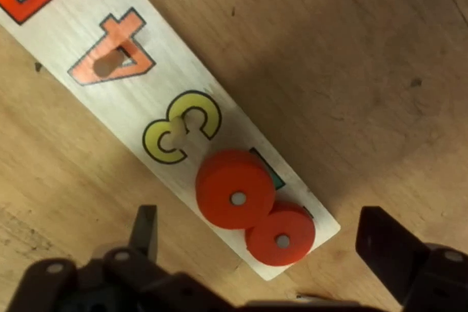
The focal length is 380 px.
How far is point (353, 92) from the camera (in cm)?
18.8
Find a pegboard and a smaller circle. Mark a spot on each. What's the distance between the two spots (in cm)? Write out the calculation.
Pegboard: pixel (130, 101), depth ≈ 18.0 cm
Smaller circle: pixel (281, 236), depth ≈ 19.0 cm
Gap in the image plane ≈ 10.0 cm
Depth gap = 19.0 - 18.0 = 1.0 cm
Straight-line distance = √(gap in the image plane² + depth gap²) = √(10.0² + 1.0²) = 10.0 cm
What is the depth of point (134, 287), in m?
0.100
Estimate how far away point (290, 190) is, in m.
0.193
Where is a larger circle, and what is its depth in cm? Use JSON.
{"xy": [235, 190], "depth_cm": 16.7}
